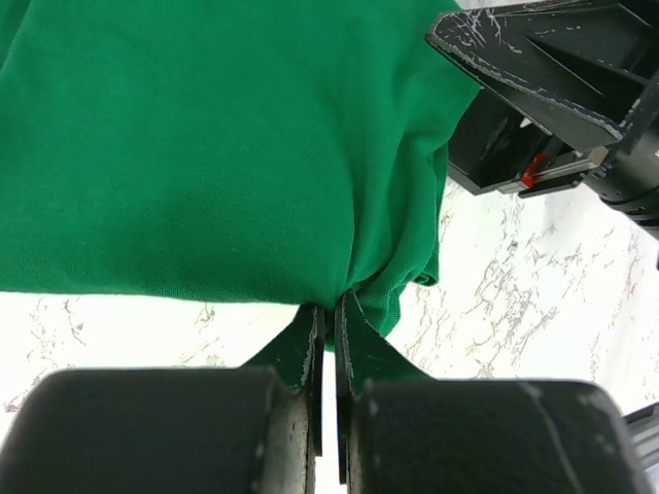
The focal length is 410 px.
- Tell me how far into the scene point (574, 139) sits, measured from the camera.
A. 0.158 m B. 0.112 m
- A.
- Point (569, 223) is further than point (199, 99) by how much?
A. 0.098 m B. 0.195 m
- B.
- Say the depth of point (467, 226).
A. 0.301 m B. 0.151 m C. 0.598 m D. 0.076 m
- A.
